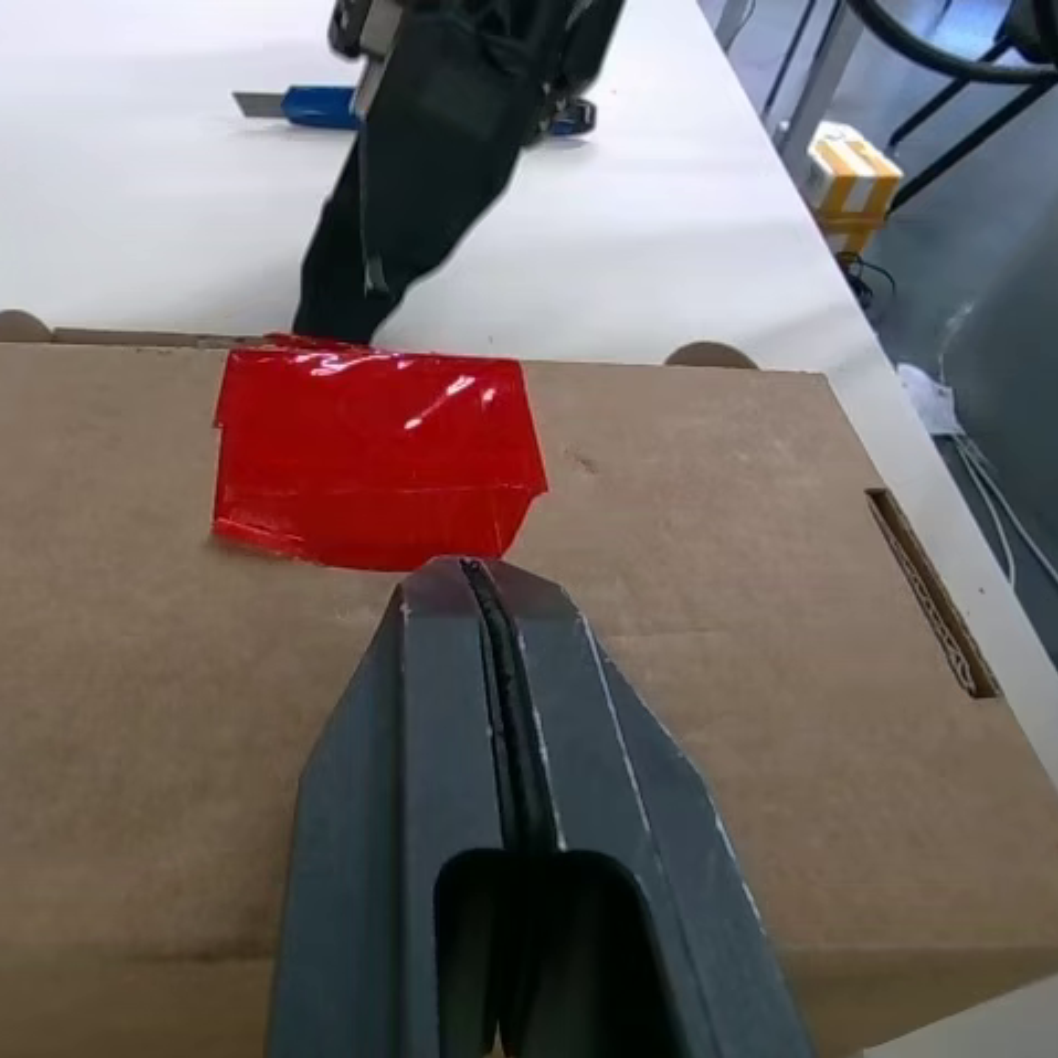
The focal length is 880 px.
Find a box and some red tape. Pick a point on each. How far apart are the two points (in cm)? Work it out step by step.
Box: pixel (14, 729), depth ≈ 9.2 cm
Red tape: pixel (363, 458), depth ≈ 12.0 cm
Difference in the image plane ≈ 4.8 cm
Depth difference = 12.0 - 9.2 = 2.8 cm
Total distance = √(difference in the image plane² + depth difference²) = √(4.8² + 2.8²) = 5.6 cm
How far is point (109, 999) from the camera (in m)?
0.08
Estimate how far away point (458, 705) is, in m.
0.07
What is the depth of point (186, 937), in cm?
7.7
